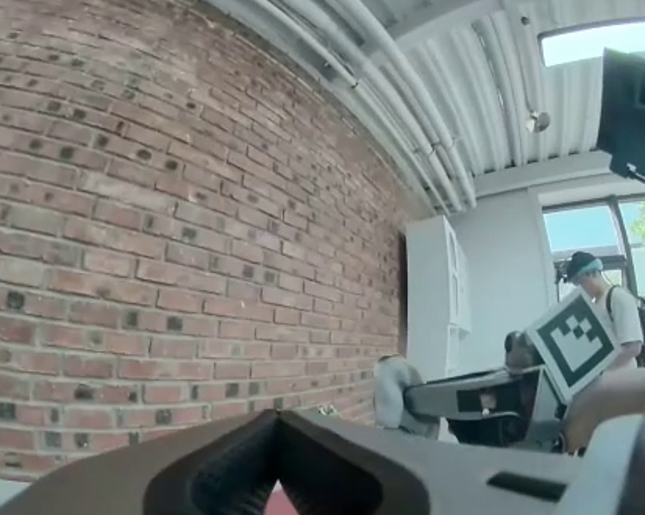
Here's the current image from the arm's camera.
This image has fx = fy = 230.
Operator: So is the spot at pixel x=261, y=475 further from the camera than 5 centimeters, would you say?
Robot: Yep
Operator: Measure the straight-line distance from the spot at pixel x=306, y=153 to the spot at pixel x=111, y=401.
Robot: Taking depth into account, the spot at pixel x=306, y=153 and the spot at pixel x=111, y=401 are 109.7 centimeters apart.
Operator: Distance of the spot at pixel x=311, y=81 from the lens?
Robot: In this image, the depth of the spot at pixel x=311, y=81 is roughly 121.0 centimeters.
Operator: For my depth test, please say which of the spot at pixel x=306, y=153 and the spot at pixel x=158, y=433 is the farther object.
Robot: In terms of distance to the camera, between the spot at pixel x=306, y=153 and the spot at pixel x=158, y=433 the larger belongs to the spot at pixel x=306, y=153.
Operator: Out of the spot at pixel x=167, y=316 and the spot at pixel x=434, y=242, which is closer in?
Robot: Of the spot at pixel x=167, y=316 and the spot at pixel x=434, y=242, the shallower in depth is the spot at pixel x=167, y=316.
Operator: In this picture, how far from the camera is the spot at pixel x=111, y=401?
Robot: In camera coordinates, the spot at pixel x=111, y=401 has a depth of 31.5 centimeters.
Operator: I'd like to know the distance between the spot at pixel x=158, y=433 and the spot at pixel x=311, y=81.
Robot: The estimated distance from the spot at pixel x=311, y=81 to the spot at pixel x=158, y=433 is 167.1 centimeters.
